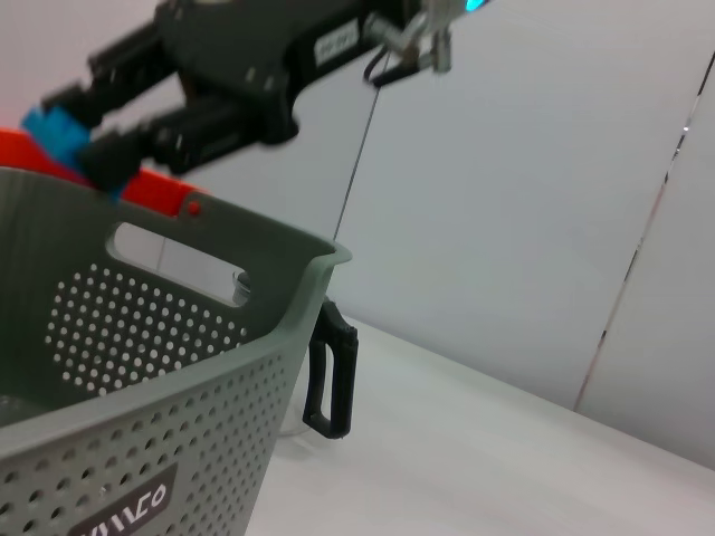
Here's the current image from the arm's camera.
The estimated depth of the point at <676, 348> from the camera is 0.87 meters.
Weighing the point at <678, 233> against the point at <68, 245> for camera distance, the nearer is the point at <68, 245>.
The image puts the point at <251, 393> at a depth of 0.32 meters.
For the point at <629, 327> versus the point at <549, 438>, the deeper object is the point at <629, 327>.
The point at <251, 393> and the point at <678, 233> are 0.70 meters apart.
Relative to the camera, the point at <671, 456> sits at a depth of 0.83 meters.
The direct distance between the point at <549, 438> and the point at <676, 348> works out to 0.23 meters.
